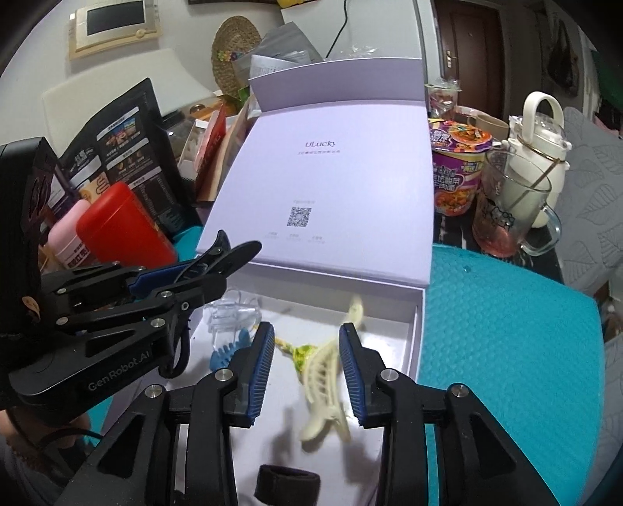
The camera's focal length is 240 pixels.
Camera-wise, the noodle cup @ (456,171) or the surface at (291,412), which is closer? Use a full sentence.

Of the noodle cup @ (456,171) and the surface at (291,412), the lower depth value goes to the surface at (291,412).

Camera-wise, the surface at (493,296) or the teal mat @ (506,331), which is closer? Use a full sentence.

Of the surface at (493,296) and the teal mat @ (506,331), the lower depth value goes to the teal mat @ (506,331).

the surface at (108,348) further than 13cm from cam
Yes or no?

No.

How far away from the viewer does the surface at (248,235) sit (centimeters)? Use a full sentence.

Seen from the camera, the surface at (248,235) lies at a depth of 21.7cm.

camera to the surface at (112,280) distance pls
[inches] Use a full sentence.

The distance between the lens and the surface at (112,280) is 4.6in.

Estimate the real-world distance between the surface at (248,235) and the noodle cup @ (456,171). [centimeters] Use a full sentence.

The surface at (248,235) and the noodle cup @ (456,171) sit about 24.3cm from each other.

